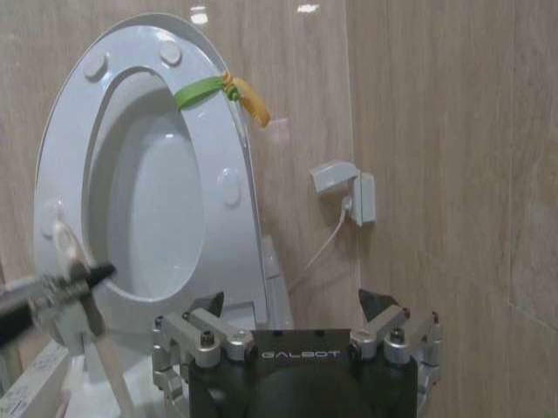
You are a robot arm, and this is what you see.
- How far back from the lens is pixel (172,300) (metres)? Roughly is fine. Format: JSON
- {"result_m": 0.48}
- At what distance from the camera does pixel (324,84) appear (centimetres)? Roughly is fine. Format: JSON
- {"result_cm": 83}
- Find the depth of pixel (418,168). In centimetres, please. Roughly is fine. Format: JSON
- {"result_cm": 58}
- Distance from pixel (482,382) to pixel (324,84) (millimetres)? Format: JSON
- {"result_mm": 648}
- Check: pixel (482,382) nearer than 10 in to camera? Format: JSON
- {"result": false}
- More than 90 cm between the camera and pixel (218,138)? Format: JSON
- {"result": false}
